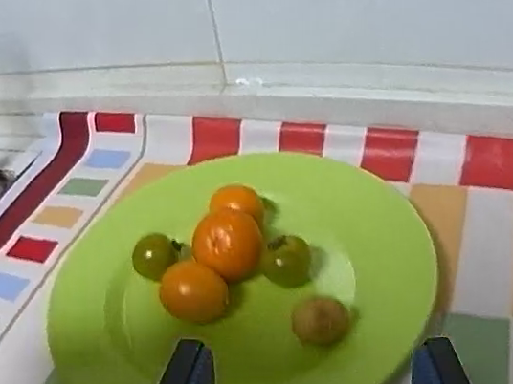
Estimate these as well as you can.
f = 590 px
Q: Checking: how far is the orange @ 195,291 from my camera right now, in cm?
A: 29.8
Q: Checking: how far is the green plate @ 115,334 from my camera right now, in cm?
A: 30.4
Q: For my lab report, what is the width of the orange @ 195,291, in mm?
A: 38
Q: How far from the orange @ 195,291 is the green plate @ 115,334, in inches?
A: 2.2
